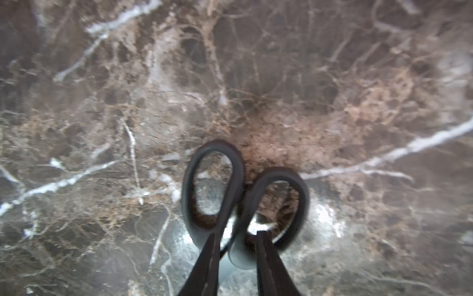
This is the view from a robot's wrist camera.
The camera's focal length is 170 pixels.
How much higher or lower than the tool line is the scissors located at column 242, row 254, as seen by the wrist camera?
0.6 inches down.

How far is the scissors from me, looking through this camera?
4.1 inches from the camera.

